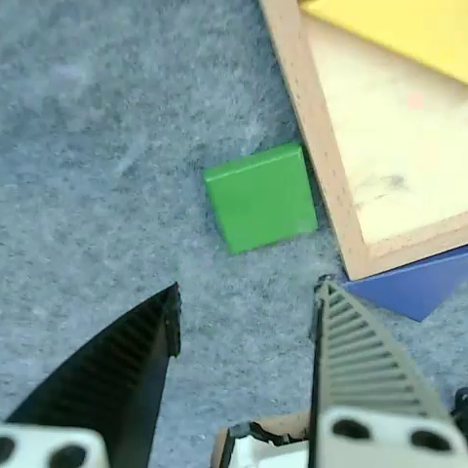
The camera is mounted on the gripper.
The width of the green square is 0.03 m.
The distance between the lens and the green square is 0.16 m.
